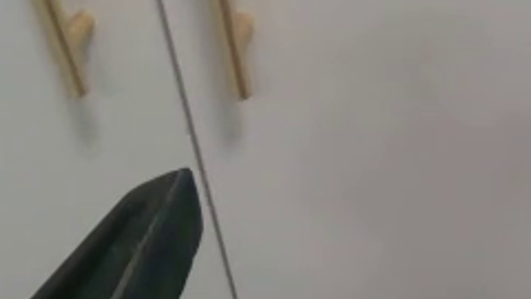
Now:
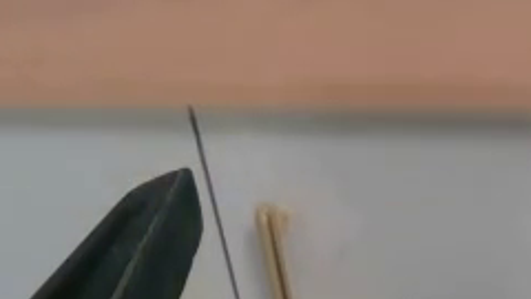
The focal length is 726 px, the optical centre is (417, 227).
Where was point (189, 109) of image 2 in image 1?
out of view
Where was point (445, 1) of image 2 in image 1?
out of view
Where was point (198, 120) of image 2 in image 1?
out of view
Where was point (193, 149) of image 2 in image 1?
out of view
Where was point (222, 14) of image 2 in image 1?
out of view
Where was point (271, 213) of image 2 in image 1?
out of view
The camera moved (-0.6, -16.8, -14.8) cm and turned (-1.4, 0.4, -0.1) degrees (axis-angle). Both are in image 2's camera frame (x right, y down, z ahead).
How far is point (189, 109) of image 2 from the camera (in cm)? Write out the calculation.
Same point in image 1: out of view, so can't triangulate
Depth by eye ~ 36.5 cm
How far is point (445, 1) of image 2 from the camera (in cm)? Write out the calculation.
Same point in image 1: out of view, so can't triangulate
Depth by eye ~ 40.4 cm
